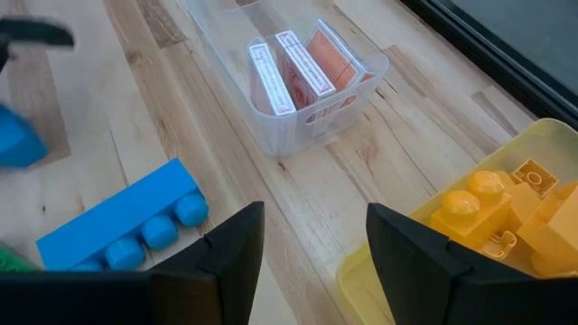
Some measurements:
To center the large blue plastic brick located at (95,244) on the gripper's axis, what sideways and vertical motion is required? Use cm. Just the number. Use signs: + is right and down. (-16.8, 8.8)
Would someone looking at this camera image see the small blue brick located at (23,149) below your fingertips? no
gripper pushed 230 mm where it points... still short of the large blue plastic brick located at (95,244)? no
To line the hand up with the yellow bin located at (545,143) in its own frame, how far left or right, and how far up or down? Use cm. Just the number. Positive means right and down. (23.3, 2.3)
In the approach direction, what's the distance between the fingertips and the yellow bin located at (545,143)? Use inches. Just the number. 6.8
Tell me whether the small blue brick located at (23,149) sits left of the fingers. yes
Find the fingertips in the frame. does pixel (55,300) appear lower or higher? lower
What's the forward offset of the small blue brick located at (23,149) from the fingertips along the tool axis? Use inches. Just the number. 7.1
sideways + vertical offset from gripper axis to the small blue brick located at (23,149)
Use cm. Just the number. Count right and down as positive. (-27.4, 3.1)
